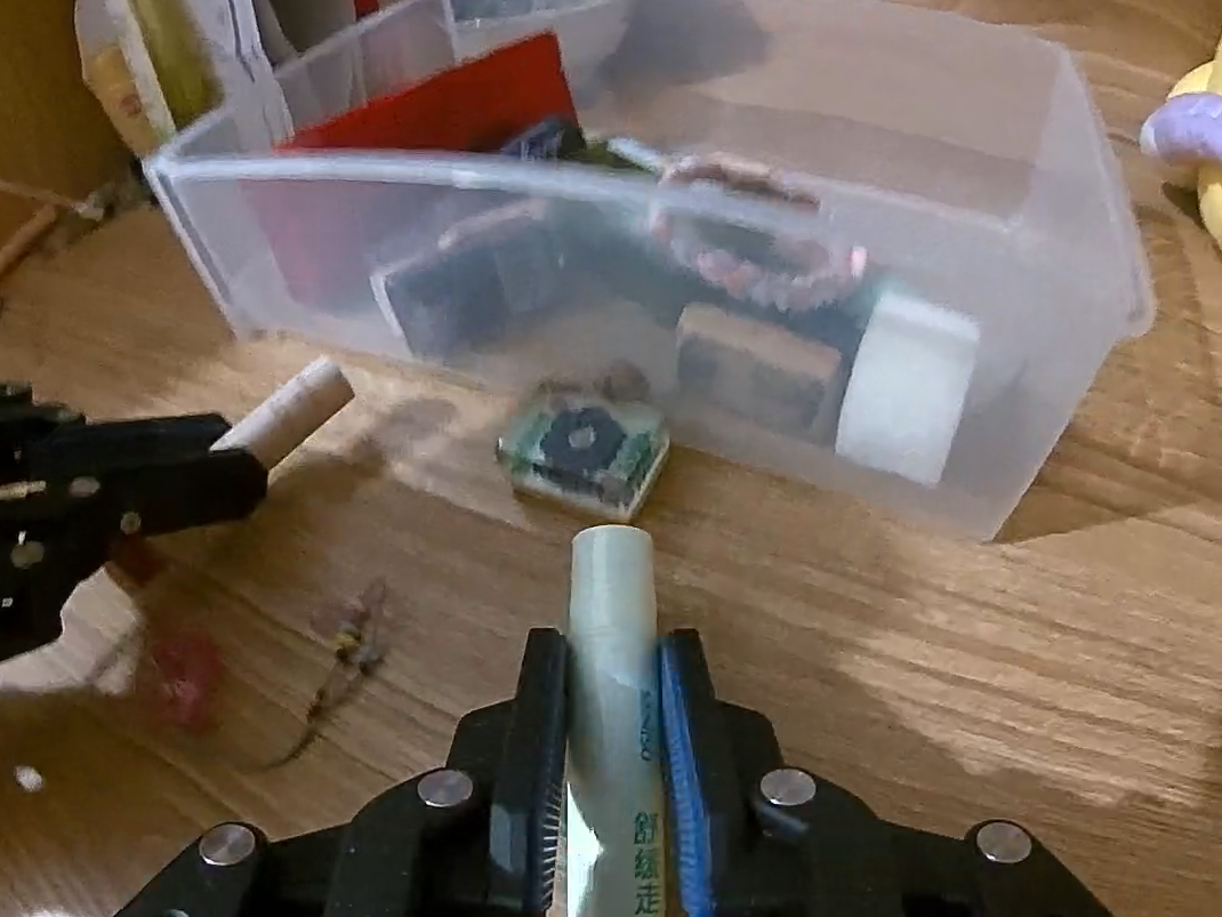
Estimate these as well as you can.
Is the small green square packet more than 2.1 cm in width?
yes
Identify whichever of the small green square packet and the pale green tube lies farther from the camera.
the small green square packet
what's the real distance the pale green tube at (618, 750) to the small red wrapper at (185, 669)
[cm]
approx. 11.7 cm
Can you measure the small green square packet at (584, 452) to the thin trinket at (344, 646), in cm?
approx. 7.2 cm
